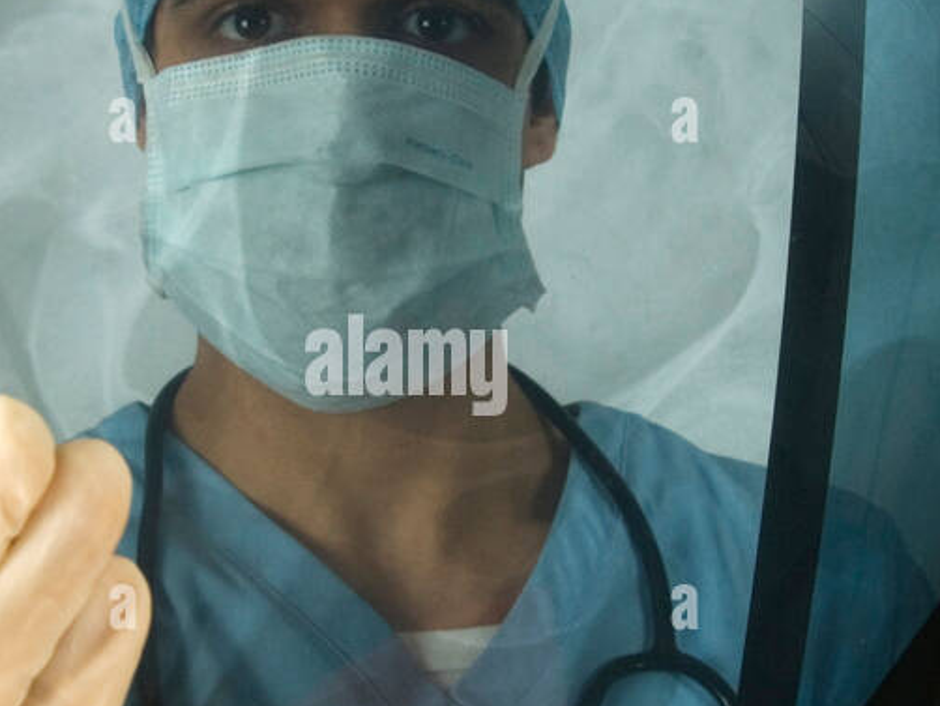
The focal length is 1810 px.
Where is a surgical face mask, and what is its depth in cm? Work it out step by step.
Pixel: (336, 206)
Edges: (146, 195), (521, 216)
Size in the image = √((521 − 146)² + (216 − 195)²) = 376 px
True size ≈ 12.9 cm
Distance from the camera = focal length × true size ÷ size in the image = 1810 × 12.9 ÷ 376 = 62.1 cm
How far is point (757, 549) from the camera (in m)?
0.678
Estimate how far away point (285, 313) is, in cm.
62.7
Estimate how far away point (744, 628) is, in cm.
68.5
